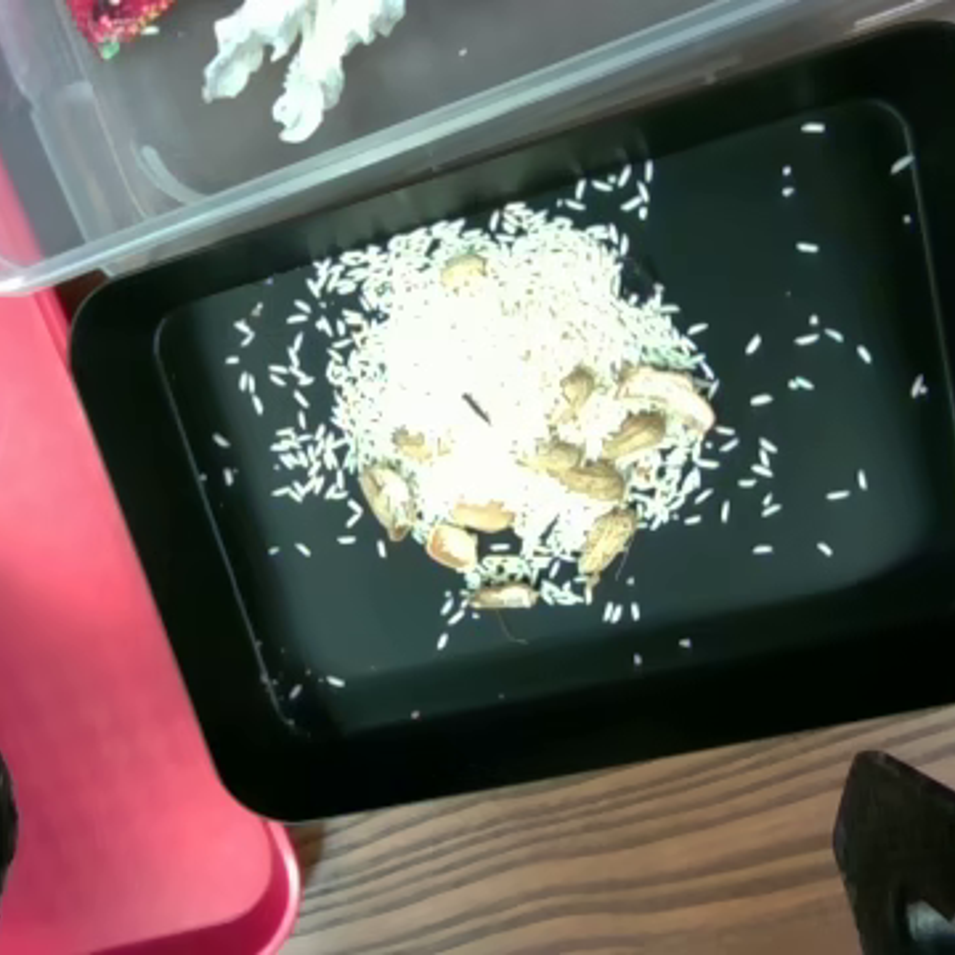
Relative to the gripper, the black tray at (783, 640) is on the right.
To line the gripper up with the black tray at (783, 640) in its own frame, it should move 12.0 cm to the right and 9.9 cm down.
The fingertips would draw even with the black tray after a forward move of 16.9 cm.
